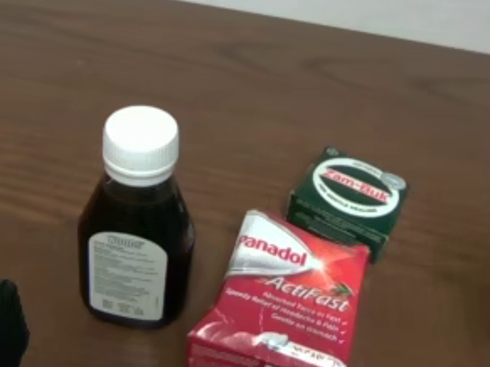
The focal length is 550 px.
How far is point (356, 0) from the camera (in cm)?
59.8
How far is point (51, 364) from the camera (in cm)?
24.5
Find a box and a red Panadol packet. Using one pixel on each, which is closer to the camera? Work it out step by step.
Box: pixel (346, 201), depth ≈ 33.1 cm
Red Panadol packet: pixel (271, 337), depth ≈ 23.6 cm
Comparison: 23.6 < 33.1
Closer: red Panadol packet
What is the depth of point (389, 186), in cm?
34.9
